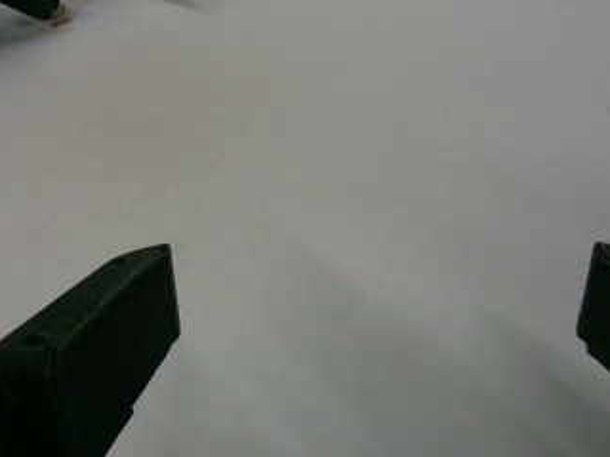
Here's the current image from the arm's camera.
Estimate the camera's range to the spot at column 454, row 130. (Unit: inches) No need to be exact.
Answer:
Maybe 7 in.
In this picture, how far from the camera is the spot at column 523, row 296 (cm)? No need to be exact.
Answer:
About 12 cm.
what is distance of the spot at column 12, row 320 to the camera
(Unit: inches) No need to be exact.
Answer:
Estimated at 6 in.
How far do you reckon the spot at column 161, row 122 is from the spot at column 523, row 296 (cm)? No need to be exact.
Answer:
roughly 18 cm
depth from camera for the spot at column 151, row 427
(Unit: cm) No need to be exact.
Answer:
Close to 12 cm.
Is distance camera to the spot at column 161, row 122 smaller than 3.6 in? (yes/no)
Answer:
no
